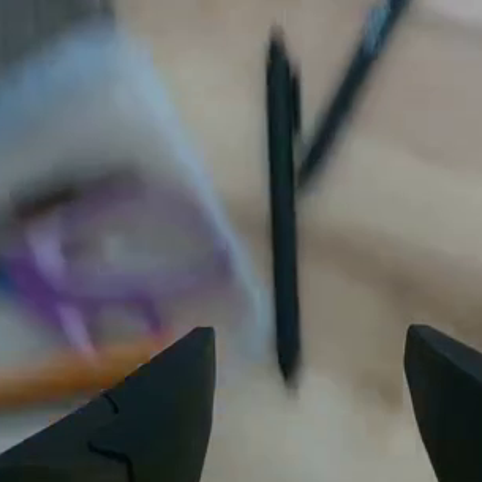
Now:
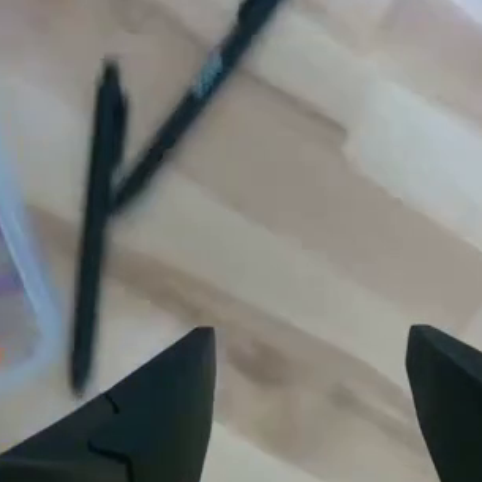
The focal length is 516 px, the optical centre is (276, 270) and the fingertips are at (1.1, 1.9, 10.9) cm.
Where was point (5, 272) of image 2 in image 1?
[214, 262]
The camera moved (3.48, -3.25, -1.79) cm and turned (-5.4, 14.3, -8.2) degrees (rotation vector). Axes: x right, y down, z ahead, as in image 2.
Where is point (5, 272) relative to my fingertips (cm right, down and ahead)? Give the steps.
Match in image 1: (214, 262)
Lens distortion: small
Corrected for the turn = (214, 262) rotated by (5.4, -14.3, 8.2) degrees = (81, 192)
Disparity in y = 192 − 272 = -80 px
Pixels from centre = 192 − 270 = -78 px
Depth = (focal length × move down − pixels from centre × move ahead) / disparity = (516 × (-3.25) − (-78) × (-1.79)) / (-80) = (-1677 − 139.62) / (-80) = -1816.62 / (-80) = 22.7 cm
Right of the camera = (x − centre x) × depth / focal length = (5 − 276) × 22.7 / 516 = -11.9 cm
Down from the camera = (y − centre y) × depth / focal length = (272 − 270) × 22.7 / 516 = 0.1 cm
Offset = (right, down, depth) − fingertips = (-11.9, 0.1, 22.7) − (1.1, 1.9, 10.9) = (-13.0, -1.8, 11.8) cm
Between the fingers? no
